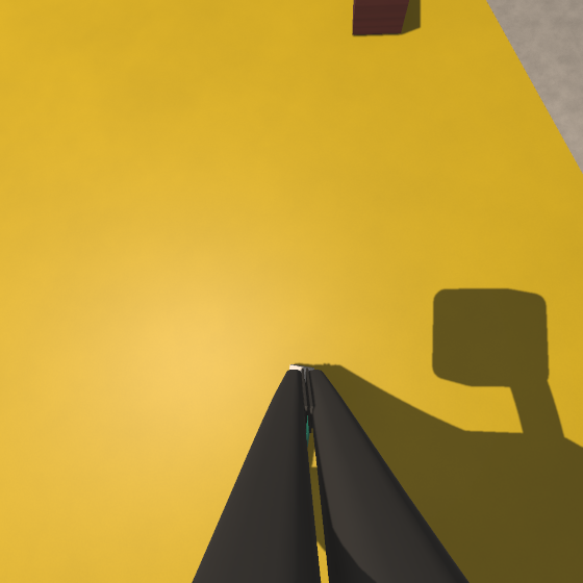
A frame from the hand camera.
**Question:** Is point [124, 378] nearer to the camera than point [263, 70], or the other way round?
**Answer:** Point [124, 378].

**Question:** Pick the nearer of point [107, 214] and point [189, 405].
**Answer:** Point [189, 405].

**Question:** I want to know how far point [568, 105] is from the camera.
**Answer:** 101.6 cm.

